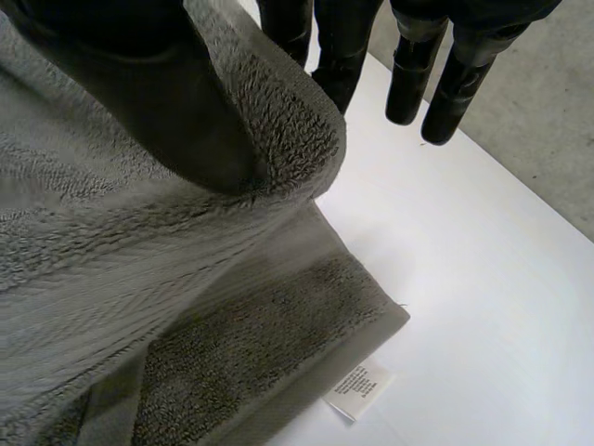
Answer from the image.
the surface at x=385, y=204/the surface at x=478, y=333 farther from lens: the surface at x=385, y=204
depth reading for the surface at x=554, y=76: 0.543 metres
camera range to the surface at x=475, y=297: 0.380 metres
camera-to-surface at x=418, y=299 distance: 0.356 metres
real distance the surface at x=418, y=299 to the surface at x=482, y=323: 0.069 metres
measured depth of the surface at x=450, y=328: 0.342 metres
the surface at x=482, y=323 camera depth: 0.358 metres
